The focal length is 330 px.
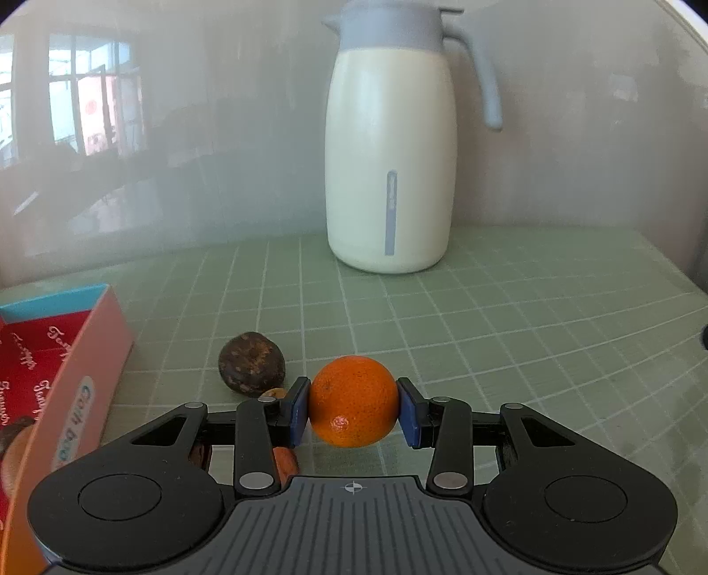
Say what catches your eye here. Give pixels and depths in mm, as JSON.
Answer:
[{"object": "cream thermal jug", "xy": [390, 177], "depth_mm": 258}, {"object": "box", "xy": [75, 367], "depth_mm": 146}]

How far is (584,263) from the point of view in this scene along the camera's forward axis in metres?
0.340

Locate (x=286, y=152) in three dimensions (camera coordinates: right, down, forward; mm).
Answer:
(-80, -181, 358)

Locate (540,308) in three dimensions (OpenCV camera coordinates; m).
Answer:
(0.170, 0.003, 0.270)

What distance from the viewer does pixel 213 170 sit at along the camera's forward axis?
1.165 feet

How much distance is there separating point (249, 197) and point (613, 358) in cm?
42.6

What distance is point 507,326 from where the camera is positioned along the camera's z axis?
25.1 centimetres

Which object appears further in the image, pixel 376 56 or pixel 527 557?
pixel 376 56

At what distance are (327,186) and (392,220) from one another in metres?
0.076

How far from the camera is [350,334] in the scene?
25.0cm

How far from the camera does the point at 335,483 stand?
60 mm

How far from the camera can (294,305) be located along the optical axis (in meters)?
0.280

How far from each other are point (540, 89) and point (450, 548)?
1.662 ft

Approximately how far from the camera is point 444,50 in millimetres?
222

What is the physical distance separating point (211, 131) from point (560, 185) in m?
0.496

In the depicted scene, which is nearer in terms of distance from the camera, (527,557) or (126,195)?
(527,557)

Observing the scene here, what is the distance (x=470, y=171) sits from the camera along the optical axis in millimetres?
396
